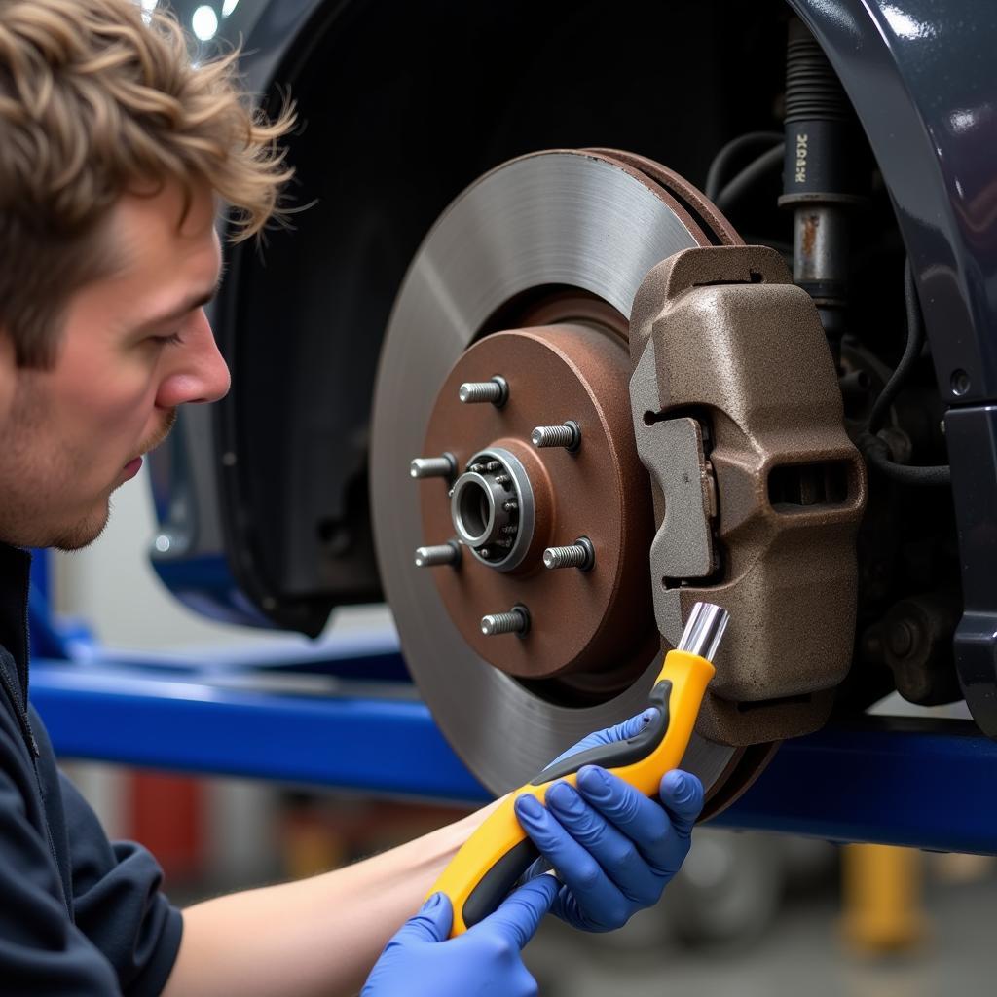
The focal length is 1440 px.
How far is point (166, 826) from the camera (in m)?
3.619
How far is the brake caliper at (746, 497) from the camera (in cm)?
76.3
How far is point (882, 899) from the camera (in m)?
3.246
